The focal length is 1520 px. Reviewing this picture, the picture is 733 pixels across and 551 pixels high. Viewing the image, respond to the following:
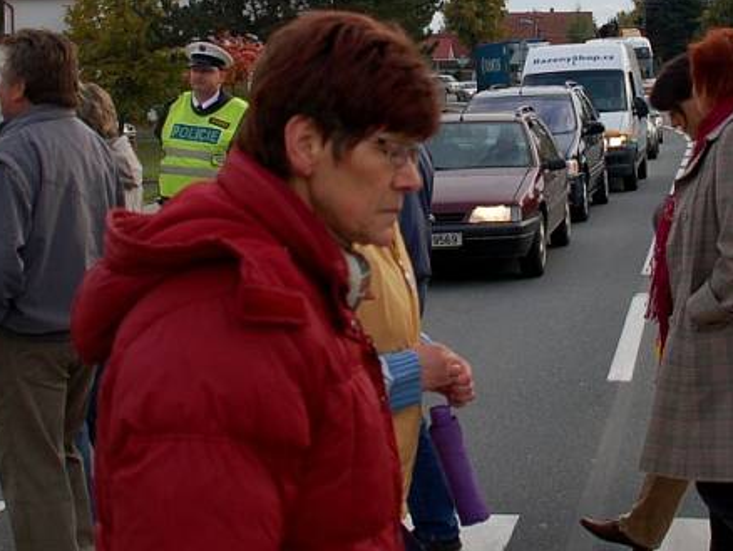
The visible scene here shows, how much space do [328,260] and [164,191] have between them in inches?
277

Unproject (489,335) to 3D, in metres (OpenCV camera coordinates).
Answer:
(0.92, 0.45, 11.34)

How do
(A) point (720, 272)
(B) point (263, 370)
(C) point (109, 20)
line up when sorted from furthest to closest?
1. (C) point (109, 20)
2. (A) point (720, 272)
3. (B) point (263, 370)

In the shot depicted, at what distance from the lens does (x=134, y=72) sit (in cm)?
4718

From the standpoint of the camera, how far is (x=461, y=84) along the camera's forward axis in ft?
252

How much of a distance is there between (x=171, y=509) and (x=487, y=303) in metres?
11.3

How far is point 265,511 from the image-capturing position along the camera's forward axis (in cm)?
188

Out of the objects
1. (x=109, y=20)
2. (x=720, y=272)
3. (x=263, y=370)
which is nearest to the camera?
(x=263, y=370)

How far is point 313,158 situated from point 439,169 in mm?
13697

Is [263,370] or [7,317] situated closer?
[263,370]

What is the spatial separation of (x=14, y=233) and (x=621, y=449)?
3.79 m

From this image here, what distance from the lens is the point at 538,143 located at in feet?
53.4

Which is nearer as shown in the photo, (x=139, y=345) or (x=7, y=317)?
(x=139, y=345)

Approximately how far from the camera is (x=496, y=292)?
13.8 meters

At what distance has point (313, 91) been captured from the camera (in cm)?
206

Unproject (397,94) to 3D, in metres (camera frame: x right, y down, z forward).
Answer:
(0.04, -0.25, 2.08)

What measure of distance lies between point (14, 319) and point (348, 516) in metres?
3.18

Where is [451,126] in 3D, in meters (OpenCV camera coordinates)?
(0.92, -1.62, 16.44)

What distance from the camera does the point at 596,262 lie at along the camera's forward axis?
51.7 feet

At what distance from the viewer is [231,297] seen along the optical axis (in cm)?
192

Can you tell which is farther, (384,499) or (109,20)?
(109,20)

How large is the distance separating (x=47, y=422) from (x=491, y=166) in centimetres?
1099

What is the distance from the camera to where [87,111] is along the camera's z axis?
7.39 m
